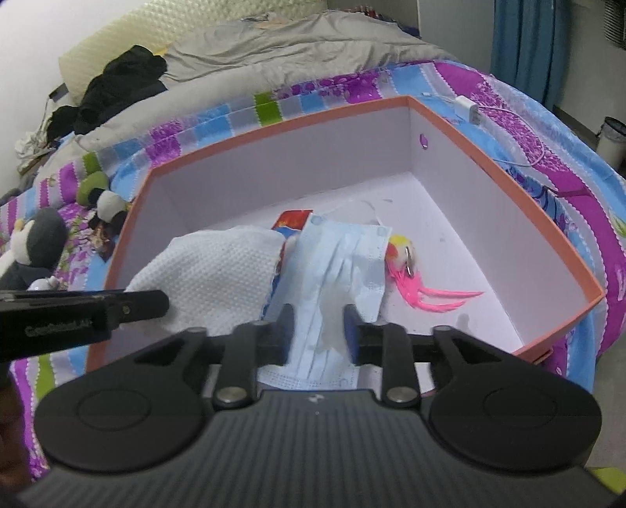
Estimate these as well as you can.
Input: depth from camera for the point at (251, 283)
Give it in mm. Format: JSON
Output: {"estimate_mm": 217}
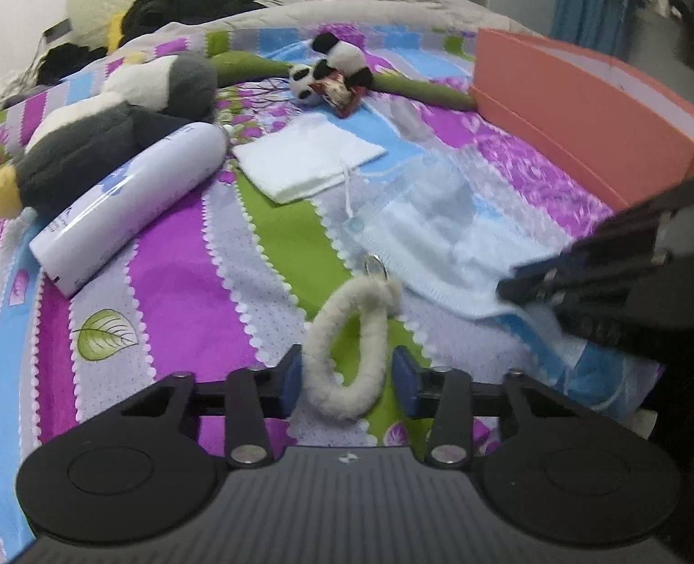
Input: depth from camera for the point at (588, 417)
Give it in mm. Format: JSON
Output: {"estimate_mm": 61}
